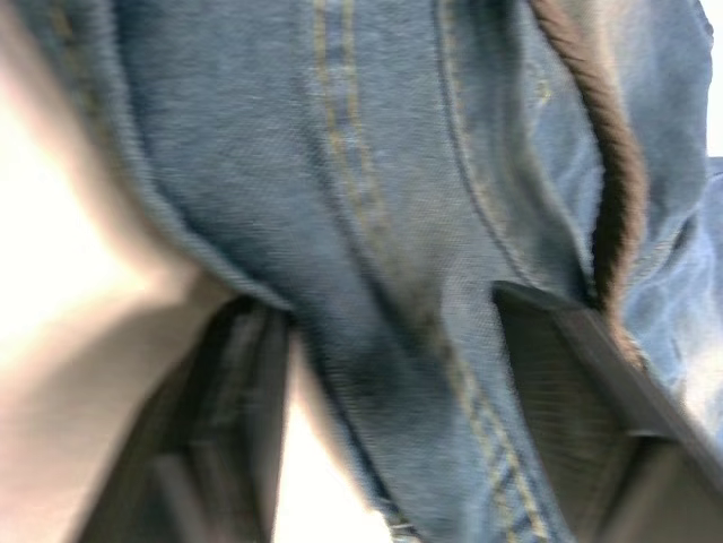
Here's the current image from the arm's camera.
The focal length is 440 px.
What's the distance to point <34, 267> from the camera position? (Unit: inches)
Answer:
2.8 in.
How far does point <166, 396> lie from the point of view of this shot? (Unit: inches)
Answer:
2.4 in.
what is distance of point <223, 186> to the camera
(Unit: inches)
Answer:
3.0 in.
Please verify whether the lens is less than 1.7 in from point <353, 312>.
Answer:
No.
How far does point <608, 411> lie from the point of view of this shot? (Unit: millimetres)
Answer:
61 mm.
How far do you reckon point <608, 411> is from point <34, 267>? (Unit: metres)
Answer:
0.090 m.
